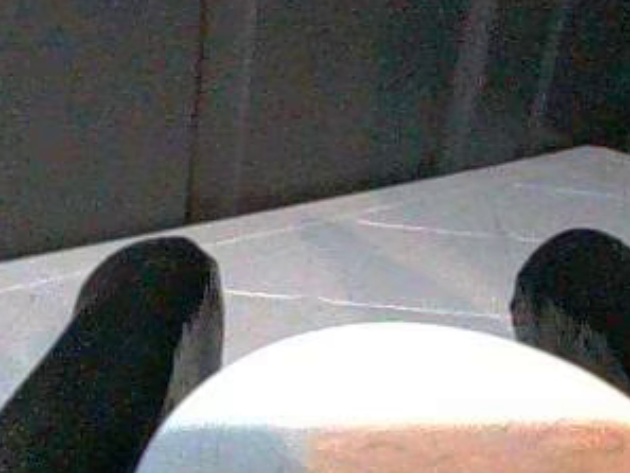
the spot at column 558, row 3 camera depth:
66.7 centimeters
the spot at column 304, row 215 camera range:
50.0 centimeters
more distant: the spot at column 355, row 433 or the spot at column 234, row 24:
the spot at column 234, row 24
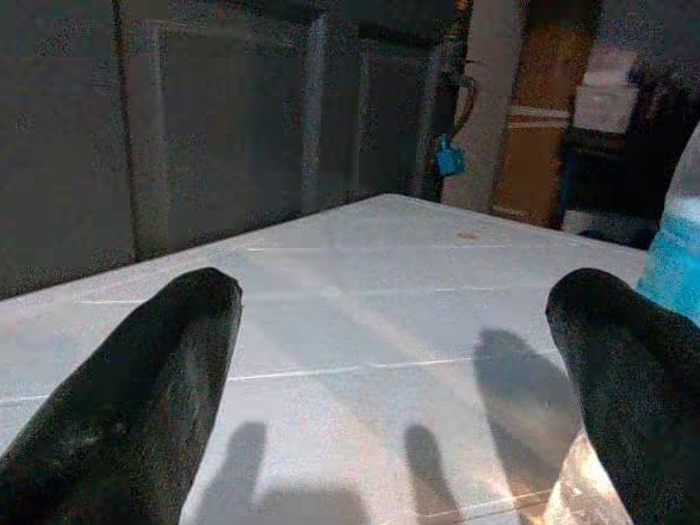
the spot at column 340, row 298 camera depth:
42.8 centimeters
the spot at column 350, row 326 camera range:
38.0 centimeters
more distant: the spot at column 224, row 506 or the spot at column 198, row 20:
the spot at column 198, row 20
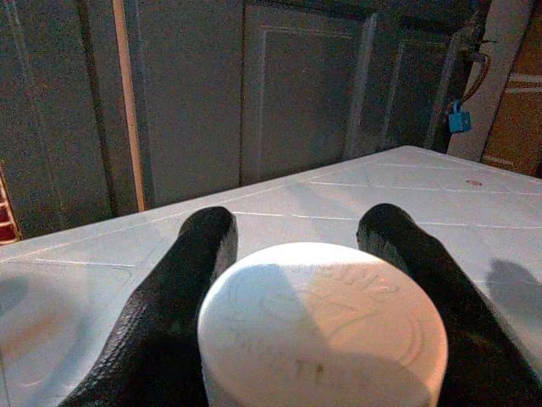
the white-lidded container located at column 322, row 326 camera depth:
5.6 centimeters
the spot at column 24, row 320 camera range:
22.7 centimeters
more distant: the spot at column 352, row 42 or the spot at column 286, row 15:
the spot at column 352, row 42
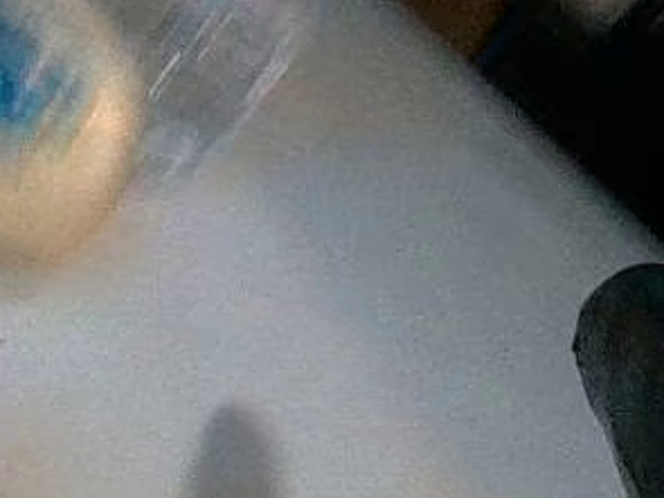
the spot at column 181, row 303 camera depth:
20.9 centimeters
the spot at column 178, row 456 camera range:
17.1 centimeters
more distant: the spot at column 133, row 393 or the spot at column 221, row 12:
the spot at column 221, row 12
